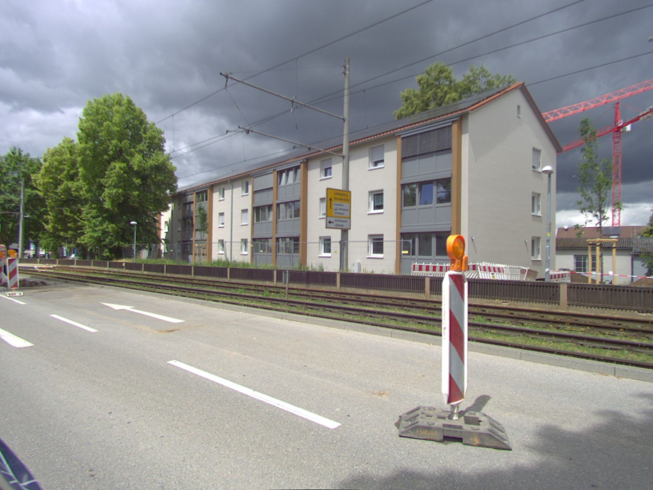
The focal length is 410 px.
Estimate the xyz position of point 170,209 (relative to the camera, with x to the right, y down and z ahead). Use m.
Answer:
(-18.01, -3.94, 46.56)

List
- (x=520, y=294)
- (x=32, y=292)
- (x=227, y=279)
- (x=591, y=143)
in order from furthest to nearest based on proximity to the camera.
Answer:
(x=227, y=279) → (x=32, y=292) → (x=591, y=143) → (x=520, y=294)

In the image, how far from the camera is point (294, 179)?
99.2 ft

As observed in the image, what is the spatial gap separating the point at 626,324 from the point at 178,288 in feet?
54.7

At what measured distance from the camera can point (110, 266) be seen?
116 ft

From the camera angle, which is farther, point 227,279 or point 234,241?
point 234,241

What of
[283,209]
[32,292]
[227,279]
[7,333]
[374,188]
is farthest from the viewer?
[283,209]

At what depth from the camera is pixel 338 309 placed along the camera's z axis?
10.9 meters

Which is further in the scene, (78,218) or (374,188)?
(78,218)

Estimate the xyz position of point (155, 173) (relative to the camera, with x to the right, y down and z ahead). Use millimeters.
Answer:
(-18067, -7347, 42666)

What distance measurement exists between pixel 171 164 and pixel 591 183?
39.4 metres

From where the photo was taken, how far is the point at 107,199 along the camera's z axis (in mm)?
38525

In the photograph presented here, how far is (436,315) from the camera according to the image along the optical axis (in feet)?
34.2

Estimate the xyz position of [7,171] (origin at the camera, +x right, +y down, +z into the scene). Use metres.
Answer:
(-41.18, -9.20, 51.76)

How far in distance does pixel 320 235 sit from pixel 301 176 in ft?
14.7

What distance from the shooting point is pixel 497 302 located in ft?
39.5

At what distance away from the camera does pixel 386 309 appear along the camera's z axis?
37.7 feet

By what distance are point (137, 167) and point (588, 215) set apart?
1519 inches

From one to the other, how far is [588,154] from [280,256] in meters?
22.0

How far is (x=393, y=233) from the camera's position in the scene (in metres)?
23.2

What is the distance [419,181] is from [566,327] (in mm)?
13709

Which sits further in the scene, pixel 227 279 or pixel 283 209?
pixel 283 209

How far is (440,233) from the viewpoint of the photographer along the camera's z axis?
2047 centimetres
